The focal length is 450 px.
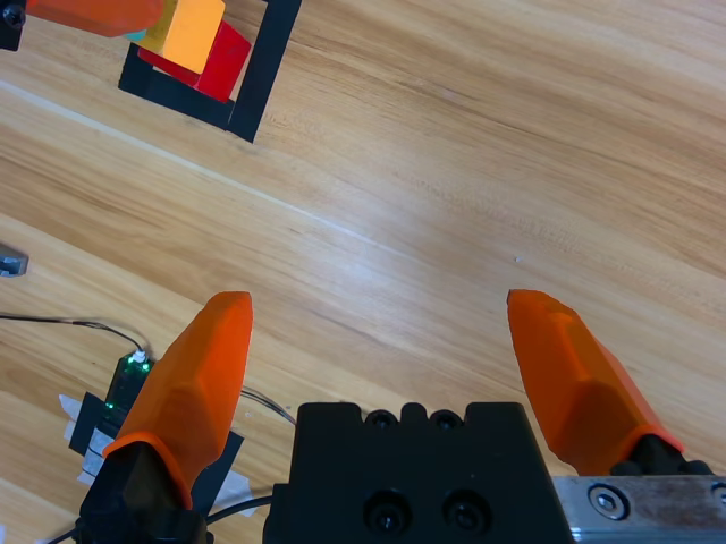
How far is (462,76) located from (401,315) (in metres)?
0.153

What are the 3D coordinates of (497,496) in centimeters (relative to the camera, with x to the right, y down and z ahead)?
(2.1, 3.4, 7.0)

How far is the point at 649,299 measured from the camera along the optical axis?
0.891ft

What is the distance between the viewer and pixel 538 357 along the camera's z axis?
0.413 feet

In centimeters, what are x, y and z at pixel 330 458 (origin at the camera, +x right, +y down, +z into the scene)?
(-0.6, 3.1, 7.7)

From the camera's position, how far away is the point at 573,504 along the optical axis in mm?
73

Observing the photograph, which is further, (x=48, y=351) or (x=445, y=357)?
(x=48, y=351)

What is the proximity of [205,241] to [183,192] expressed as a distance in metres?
0.037

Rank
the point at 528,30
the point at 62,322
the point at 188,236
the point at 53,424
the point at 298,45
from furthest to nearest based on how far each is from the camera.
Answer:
the point at 53,424
the point at 62,322
the point at 188,236
the point at 298,45
the point at 528,30

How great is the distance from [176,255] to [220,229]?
0.039m

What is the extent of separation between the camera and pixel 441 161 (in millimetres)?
275

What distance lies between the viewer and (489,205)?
0.904 ft

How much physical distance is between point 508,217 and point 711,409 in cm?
17.8

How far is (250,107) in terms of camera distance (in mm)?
286

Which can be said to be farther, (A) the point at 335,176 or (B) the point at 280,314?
(B) the point at 280,314

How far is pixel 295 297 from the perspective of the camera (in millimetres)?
307

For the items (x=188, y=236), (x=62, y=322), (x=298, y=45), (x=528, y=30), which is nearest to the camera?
(x=528, y=30)

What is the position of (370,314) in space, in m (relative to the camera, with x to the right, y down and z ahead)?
(0.005, 0.022, 0.301)

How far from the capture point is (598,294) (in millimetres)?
276

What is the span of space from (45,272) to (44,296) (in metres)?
0.019

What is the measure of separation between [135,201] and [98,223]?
35 millimetres

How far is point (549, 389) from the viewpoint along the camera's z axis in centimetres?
11.9

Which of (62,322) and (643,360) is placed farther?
(62,322)
